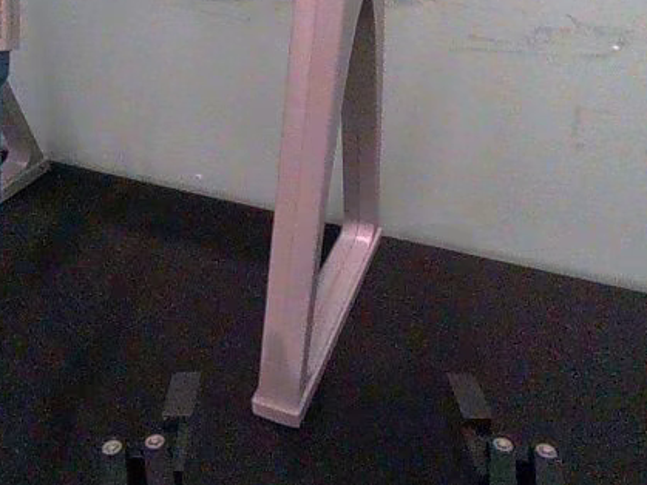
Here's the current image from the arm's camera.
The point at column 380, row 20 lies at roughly 288 mm from the camera.
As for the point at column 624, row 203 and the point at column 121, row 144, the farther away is the point at column 121, row 144.
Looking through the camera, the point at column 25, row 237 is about 416 mm away.
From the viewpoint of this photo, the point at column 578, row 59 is 341 mm away.
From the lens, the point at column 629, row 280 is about 409 mm away.
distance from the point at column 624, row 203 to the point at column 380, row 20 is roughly 201 mm
